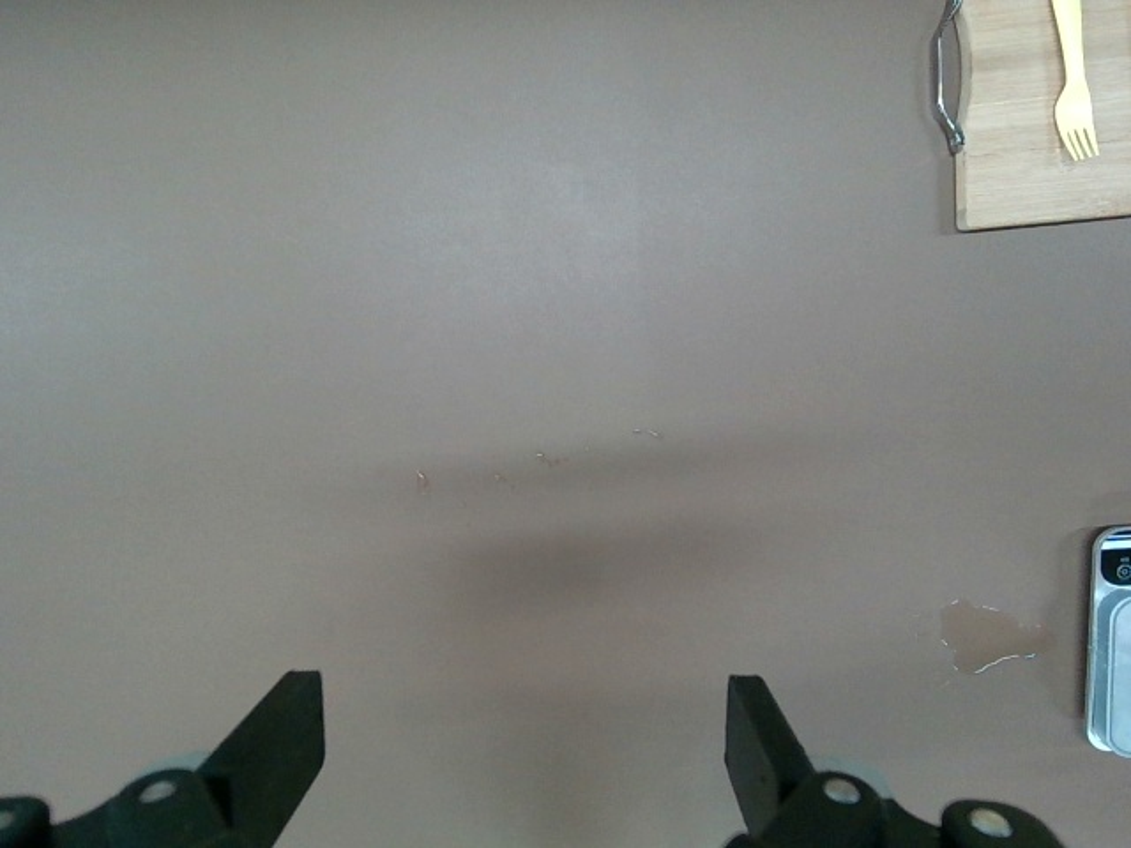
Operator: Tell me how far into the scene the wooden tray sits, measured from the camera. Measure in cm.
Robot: I'd say 52.4 cm.
